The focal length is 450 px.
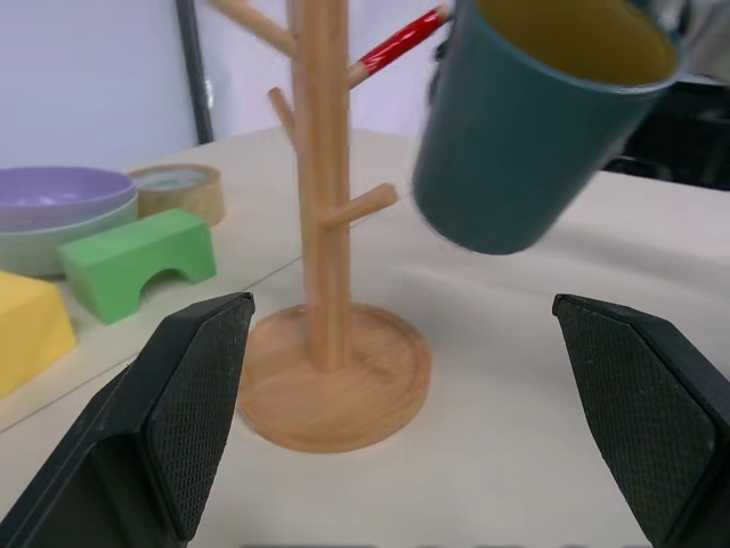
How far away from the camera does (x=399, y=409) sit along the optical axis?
257mm

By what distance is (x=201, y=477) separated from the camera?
72 millimetres

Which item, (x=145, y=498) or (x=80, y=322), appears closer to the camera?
(x=145, y=498)

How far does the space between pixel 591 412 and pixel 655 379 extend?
0.066ft

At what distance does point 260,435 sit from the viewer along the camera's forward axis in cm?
24.7

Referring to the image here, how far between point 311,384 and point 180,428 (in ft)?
0.681

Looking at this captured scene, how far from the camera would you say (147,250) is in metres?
0.343

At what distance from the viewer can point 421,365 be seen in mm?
285

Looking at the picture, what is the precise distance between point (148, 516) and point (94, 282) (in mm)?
307

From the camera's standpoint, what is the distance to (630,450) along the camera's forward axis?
0.074 metres

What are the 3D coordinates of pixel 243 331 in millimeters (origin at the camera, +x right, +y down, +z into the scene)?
(-25, 12, 94)

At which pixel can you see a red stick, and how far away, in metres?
[399, 39], 0.211 metres

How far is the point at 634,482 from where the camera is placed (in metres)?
0.073

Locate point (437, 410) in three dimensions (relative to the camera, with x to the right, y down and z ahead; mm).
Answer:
(43, 80, 265)

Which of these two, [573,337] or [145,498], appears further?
[573,337]

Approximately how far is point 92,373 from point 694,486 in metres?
0.322

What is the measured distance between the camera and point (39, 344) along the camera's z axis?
0.946 feet

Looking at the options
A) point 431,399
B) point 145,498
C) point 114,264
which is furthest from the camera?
point 114,264
